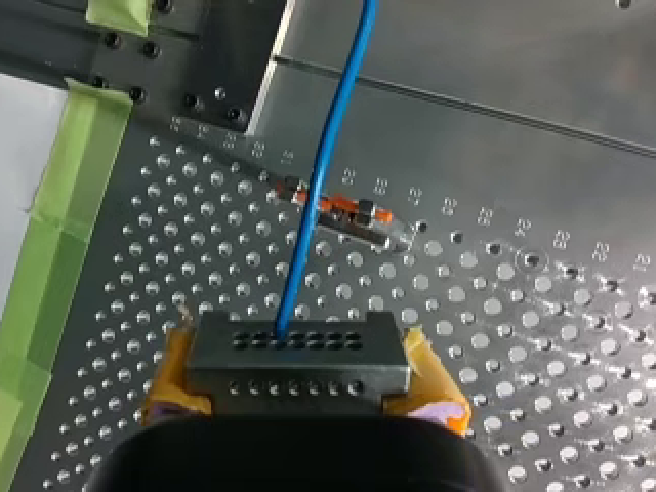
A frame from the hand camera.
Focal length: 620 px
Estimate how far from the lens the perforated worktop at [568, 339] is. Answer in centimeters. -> 33.2 cm
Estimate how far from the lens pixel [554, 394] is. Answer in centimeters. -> 33.2 cm
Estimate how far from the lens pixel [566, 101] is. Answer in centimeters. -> 33.9 cm
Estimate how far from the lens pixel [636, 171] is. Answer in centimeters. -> 32.9 cm
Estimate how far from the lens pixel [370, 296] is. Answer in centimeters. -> 35.7 cm
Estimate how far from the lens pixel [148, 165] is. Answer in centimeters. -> 39.5 cm
